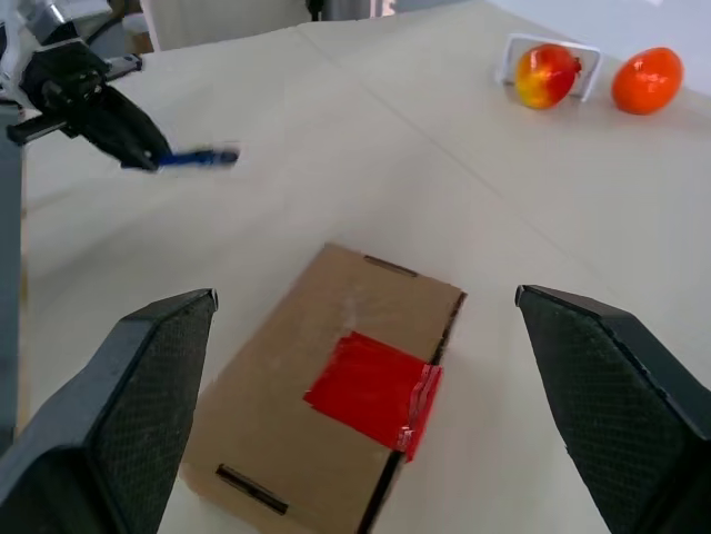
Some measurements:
Pixel (317, 492) sits 16.9 cm from the camera.
Of pixel (242, 376) and pixel (290, 494), the camera is farther from pixel (242, 376).
From where the picture was taken, pixel (552, 110) is about 52.4 cm away.
From pixel (414, 131) to pixel (552, 110) it is 18.1 cm.
The camera is separated from pixel (414, 131) by 48.9 cm.
Of the two, pixel (313, 477) and pixel (231, 381), the one nearest the camera is pixel (313, 477).
Measured point to point, pixel (231, 381) and pixel (313, 477) are 6.1 cm apart.
